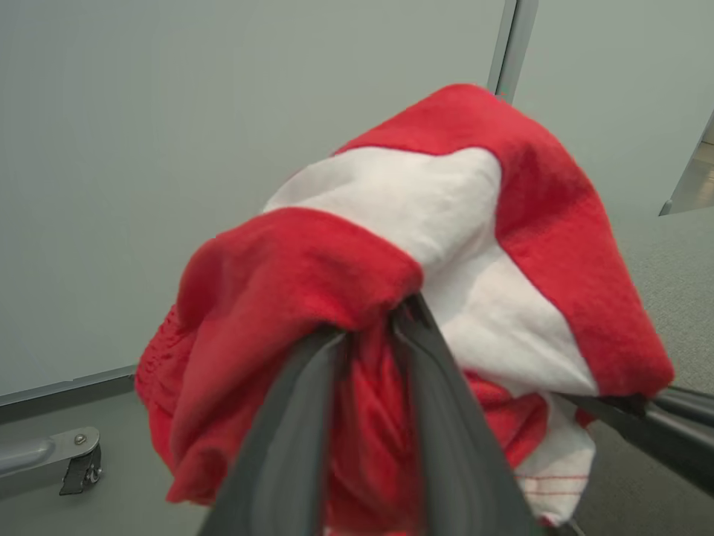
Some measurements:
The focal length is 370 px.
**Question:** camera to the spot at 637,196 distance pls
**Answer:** The spot at 637,196 sits about 115.0cm away.

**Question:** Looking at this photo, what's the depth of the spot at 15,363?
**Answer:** The spot at 15,363 sits about 52.6cm away.

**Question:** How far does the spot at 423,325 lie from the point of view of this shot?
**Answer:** It's about 8.0cm away.

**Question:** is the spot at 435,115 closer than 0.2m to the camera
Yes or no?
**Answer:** yes

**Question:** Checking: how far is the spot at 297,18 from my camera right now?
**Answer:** 46.6cm.

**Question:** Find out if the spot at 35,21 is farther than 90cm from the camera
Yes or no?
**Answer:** no

